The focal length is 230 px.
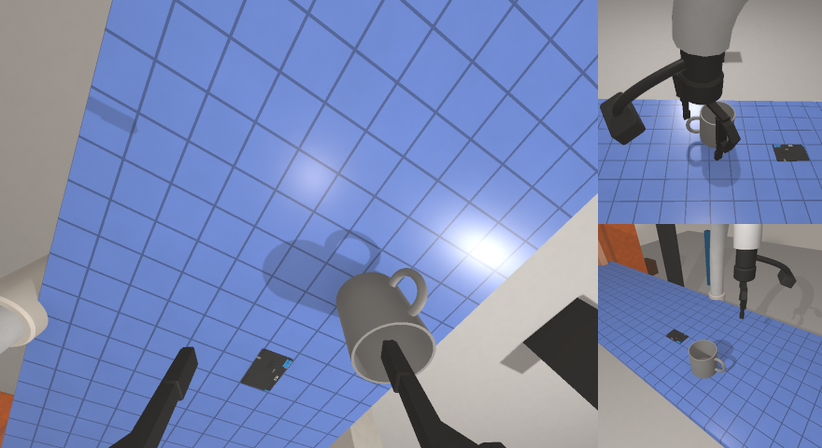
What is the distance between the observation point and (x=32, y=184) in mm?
1121

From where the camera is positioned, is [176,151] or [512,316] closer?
[176,151]

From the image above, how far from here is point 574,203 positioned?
286 millimetres

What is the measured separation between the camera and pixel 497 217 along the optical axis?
29.0cm

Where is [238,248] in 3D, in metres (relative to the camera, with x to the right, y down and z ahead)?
(-0.077, 0.030, 0.293)

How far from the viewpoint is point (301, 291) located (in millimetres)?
320

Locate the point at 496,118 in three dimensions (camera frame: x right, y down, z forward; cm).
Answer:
(20.9, -11.2, 24.7)

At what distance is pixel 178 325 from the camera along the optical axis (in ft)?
1.099

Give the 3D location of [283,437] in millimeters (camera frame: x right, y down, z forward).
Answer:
(-29, 406, 443)

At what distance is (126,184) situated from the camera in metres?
0.260

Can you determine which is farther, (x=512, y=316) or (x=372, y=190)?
(x=512, y=316)

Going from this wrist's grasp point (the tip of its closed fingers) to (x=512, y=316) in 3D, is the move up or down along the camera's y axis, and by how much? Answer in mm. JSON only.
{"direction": "down", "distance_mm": 538}

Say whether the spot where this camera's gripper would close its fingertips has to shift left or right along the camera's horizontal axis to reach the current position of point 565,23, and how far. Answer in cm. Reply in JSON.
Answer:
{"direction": "right", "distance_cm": 25.6}

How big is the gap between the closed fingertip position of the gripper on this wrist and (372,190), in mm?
204

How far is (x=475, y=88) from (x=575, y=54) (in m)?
0.097

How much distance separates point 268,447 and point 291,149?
55.7 centimetres

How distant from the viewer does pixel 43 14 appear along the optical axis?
2.918ft

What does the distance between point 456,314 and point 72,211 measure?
522 millimetres

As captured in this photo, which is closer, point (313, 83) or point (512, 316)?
point (313, 83)

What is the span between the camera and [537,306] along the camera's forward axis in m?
1.509

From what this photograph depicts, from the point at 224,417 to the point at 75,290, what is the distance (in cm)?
32.3

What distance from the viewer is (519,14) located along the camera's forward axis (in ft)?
0.705

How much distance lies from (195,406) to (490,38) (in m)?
0.636

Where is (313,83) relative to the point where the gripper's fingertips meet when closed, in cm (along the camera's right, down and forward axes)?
(1.9, -20.6, 10.7)

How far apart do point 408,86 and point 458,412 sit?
263.5cm
